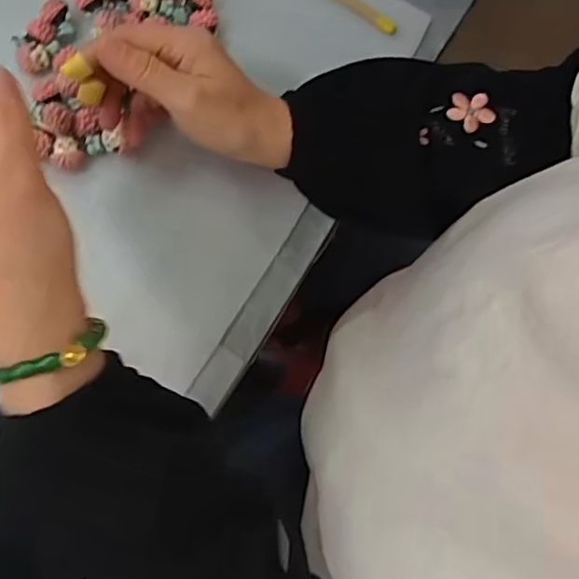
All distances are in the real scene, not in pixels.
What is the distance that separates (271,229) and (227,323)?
0.210ft

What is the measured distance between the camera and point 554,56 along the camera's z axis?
5.695 ft

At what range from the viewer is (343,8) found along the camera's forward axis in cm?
41.1

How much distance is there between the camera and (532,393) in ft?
0.776

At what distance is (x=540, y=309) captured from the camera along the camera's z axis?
25.3 centimetres

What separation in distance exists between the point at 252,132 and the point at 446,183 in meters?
0.125

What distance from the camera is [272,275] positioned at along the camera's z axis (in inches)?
14.76

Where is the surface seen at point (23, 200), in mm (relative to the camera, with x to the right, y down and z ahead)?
(-91, -30, 190)

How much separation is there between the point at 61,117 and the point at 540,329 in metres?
0.275

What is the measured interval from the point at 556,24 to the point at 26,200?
1803 millimetres

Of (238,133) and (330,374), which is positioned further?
(330,374)

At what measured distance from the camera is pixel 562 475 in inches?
8.37

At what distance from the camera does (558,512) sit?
0.206 m

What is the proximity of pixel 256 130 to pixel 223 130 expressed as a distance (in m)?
0.020

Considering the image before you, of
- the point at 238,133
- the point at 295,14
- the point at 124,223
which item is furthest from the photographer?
the point at 295,14

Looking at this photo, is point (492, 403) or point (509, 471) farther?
point (492, 403)

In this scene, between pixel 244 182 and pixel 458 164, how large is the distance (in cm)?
12.8

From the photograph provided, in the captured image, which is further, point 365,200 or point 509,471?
point 365,200

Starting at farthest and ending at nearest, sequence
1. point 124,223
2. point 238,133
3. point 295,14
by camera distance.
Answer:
point 295,14, point 124,223, point 238,133

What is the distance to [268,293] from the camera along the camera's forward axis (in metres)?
0.374

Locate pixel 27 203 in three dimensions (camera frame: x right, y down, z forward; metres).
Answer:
(-0.089, -0.029, 0.191)

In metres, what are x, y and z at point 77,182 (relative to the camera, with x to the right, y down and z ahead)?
(-0.131, -0.066, 0.349)

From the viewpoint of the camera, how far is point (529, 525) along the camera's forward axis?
0.208m
